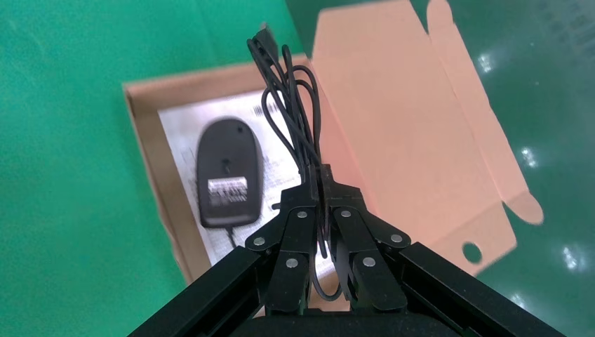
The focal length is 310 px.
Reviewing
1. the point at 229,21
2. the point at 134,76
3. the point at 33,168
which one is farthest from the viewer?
the point at 229,21

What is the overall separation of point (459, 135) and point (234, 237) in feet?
0.929

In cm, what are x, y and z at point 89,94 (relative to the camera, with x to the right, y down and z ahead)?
(-19.2, -7.1, 27.8)

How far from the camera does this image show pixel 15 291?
223 millimetres

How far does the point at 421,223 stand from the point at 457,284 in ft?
0.841

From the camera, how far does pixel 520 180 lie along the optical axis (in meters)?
0.383

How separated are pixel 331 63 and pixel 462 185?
0.204 m

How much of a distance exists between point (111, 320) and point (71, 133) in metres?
0.161

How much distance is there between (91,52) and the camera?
0.288 metres

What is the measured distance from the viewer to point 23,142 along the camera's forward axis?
0.248m

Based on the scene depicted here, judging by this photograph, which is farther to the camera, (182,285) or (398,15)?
(398,15)

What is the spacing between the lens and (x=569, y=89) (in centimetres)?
51.6

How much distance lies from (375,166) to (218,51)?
21.7 centimetres

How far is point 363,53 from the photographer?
34.0cm

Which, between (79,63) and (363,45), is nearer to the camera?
(79,63)

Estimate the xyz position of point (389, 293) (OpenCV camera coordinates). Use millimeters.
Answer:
(23, 31, 77)

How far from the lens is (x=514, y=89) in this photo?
50.6cm

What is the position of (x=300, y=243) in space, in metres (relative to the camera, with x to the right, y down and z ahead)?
(0.000, 0.023, 0.098)

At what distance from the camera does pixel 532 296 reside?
1.394 ft

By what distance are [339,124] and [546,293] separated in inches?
15.83

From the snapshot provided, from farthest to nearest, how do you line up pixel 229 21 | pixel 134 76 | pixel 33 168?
pixel 229 21, pixel 134 76, pixel 33 168

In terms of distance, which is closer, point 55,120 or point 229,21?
point 55,120

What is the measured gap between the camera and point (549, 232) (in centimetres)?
46.2
